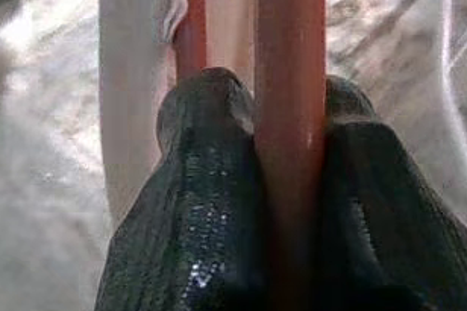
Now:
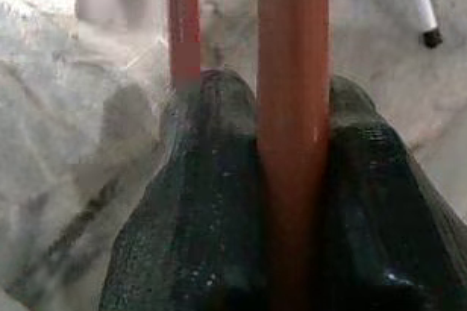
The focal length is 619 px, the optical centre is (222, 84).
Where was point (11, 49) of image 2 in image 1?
[79, 205]
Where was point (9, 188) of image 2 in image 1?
out of view
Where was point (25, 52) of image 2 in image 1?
[91, 208]
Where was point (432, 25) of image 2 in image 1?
out of view
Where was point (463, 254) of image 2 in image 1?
on the gripper
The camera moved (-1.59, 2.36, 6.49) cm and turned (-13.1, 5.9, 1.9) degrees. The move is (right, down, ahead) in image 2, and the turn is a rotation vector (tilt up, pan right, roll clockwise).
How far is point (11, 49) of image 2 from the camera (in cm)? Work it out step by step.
Same point in image 1: (79, 205)
Lens distortion: small
Corrected for the turn = (79, 205) rotated by (13.1, -5.9, -1.9) degrees = (15, 69)
Disparity in y = 69 - 49 = 20 px
Pixels from centre = 69 - 84 = -15 px
Depth = (focal length * move down - pixels from centre * move ahead) / disparity = (619 * 2.36 - (-15) * 6.49) / 20 = (1460.84 - (-97.35)) / 20 = 1558.19 / 20 = 77.9 cm
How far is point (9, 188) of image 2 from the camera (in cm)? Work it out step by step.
Same point in image 1: out of view, so can't triangulate
Depth by eye: about 72.6 cm
